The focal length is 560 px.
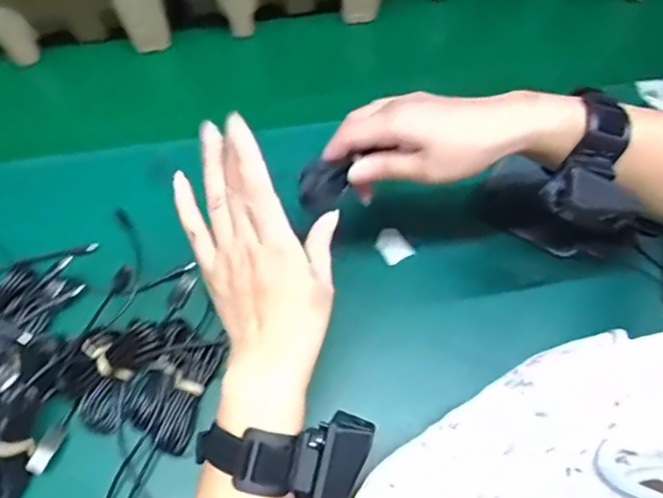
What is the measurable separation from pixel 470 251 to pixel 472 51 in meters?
0.293

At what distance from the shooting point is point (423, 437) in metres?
0.310

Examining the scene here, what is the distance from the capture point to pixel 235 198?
0.344m

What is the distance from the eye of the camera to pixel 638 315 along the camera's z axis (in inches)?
19.05

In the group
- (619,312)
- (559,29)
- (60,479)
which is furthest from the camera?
(559,29)

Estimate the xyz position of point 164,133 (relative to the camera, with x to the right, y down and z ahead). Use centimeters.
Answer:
(-20.6, -14.2, 69.6)

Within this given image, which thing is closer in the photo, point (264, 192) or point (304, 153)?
point (264, 192)

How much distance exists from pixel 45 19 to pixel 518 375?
58.3cm

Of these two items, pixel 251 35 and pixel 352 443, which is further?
pixel 251 35

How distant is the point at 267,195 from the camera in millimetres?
336

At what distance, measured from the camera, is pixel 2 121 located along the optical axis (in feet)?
2.174

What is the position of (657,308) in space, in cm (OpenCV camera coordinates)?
(28.0, 5.1, 48.5)

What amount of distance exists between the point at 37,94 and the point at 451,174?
1.689 ft

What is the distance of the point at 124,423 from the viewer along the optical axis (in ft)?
1.438

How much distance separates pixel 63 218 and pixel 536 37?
563 millimetres

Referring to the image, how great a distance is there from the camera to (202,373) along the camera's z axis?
449mm

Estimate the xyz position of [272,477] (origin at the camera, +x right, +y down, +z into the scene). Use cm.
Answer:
(-3.4, 13.0, 32.2)

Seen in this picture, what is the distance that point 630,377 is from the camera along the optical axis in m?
0.288

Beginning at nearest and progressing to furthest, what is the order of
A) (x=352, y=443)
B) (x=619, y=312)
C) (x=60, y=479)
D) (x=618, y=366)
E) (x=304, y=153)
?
(x=618, y=366), (x=352, y=443), (x=60, y=479), (x=619, y=312), (x=304, y=153)

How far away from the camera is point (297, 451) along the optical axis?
0.343 m

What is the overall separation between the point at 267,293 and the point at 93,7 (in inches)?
16.96

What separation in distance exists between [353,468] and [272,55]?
1.509 ft

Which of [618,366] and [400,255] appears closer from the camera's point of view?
[618,366]
